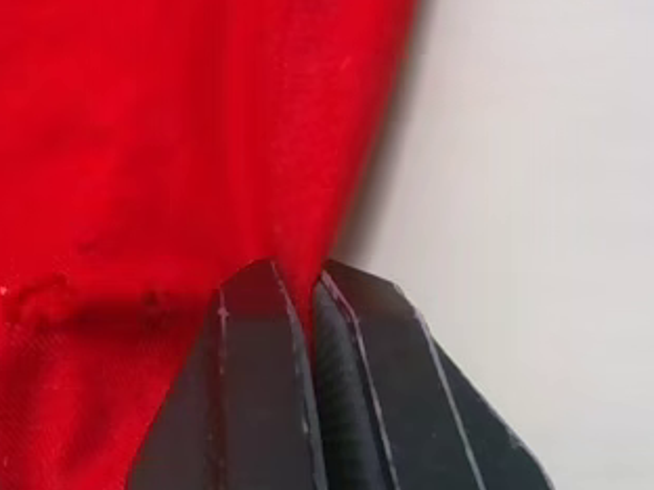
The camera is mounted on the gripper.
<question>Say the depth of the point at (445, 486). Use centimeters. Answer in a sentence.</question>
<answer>The range from the camera to the point at (445, 486) is 6 centimeters.</answer>
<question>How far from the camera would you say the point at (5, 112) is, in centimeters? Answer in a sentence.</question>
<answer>In this image, the depth of the point at (5, 112) is roughly 11 centimeters.</answer>
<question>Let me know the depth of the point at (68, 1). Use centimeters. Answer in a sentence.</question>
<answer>Looking through the camera, the point at (68, 1) is about 12 centimeters away.</answer>
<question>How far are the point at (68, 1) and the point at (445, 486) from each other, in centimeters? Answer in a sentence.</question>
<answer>The direct distance between the point at (68, 1) and the point at (445, 486) works out to 9 centimeters.</answer>
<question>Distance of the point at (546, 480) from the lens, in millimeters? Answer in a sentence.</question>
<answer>The depth of the point at (546, 480) is 66 millimeters.</answer>
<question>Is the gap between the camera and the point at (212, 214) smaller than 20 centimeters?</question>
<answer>Yes.</answer>
